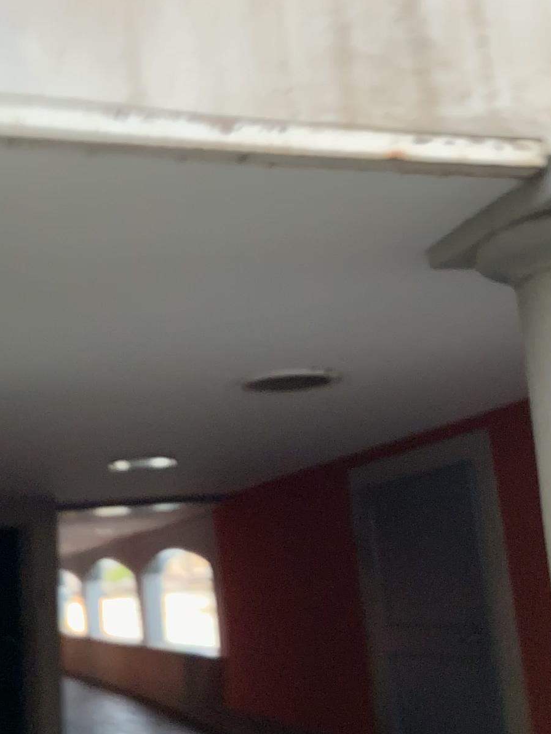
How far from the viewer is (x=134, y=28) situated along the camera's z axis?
158 centimetres

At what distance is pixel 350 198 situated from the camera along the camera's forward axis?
191 cm

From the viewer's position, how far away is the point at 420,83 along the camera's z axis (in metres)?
1.77

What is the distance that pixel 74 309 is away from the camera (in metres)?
2.49

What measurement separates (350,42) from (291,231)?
43cm

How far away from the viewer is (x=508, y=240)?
1.97m

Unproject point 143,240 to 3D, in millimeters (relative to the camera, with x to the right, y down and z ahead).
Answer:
(-270, -259, 2036)

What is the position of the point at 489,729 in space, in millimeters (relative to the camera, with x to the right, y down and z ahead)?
(1068, 1808, 4944)

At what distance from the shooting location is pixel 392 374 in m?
3.69

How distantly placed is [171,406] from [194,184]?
230cm

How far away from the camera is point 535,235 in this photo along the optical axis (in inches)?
76.5

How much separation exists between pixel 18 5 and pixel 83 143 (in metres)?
0.22

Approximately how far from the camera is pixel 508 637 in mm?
4759

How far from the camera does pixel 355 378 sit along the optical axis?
3.73 m

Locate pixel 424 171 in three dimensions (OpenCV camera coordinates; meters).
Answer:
(0.27, -0.35, 1.80)
